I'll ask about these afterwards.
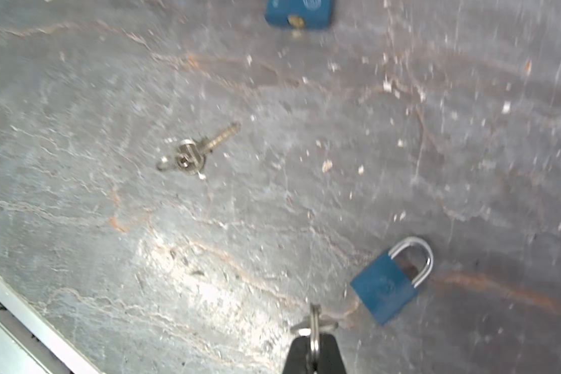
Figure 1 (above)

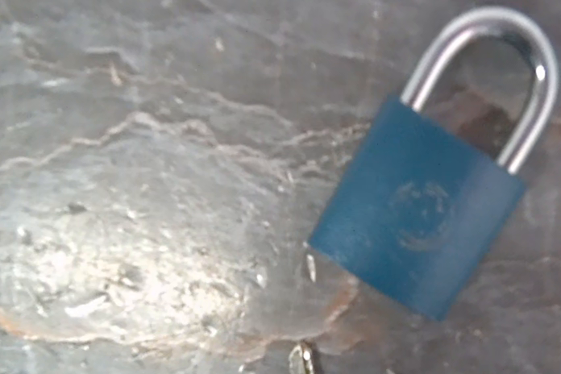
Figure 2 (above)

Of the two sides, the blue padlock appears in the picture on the right.
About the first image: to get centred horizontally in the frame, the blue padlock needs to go left.
